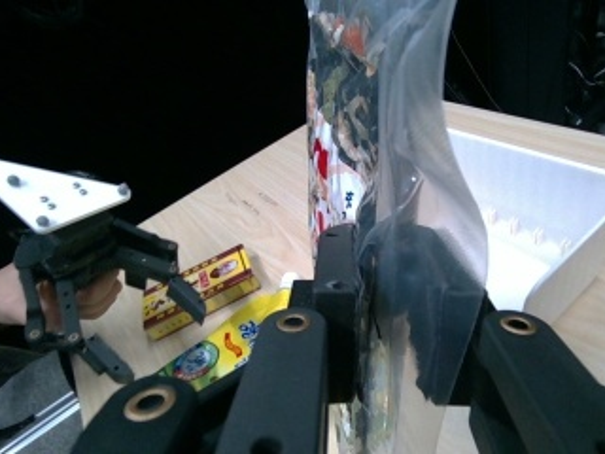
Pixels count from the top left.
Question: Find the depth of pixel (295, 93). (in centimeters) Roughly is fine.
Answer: 133 centimeters.

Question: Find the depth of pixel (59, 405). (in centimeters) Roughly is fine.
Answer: 131 centimeters.

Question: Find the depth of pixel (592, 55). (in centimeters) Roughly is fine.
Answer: 141 centimeters.

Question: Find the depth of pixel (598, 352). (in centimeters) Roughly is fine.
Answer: 27 centimeters.

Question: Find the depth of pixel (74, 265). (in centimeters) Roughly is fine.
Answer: 32 centimeters.

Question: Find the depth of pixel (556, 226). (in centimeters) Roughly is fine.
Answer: 33 centimeters.

